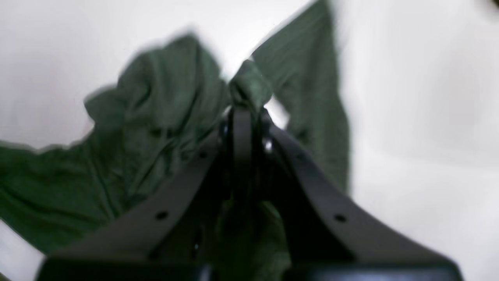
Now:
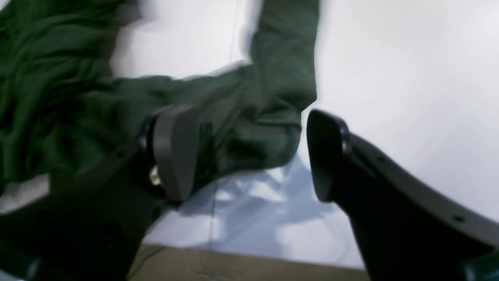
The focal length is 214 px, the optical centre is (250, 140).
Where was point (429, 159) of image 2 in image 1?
out of view
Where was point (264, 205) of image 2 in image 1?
out of view
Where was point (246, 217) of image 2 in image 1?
out of view
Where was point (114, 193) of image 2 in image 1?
on the gripper
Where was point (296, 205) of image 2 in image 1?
out of view
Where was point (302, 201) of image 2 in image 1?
out of view
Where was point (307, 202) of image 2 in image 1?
out of view
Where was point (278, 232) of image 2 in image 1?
out of view
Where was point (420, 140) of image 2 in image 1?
out of view
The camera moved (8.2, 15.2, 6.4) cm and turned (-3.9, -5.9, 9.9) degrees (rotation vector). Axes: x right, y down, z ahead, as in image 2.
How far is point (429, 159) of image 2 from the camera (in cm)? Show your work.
Match in image 1: out of view, so can't triangulate
Estimated depth ≈ 22.7 cm
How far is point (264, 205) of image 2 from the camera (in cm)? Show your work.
Match in image 1: out of view, so can't triangulate
Estimated depth ≈ 24.0 cm
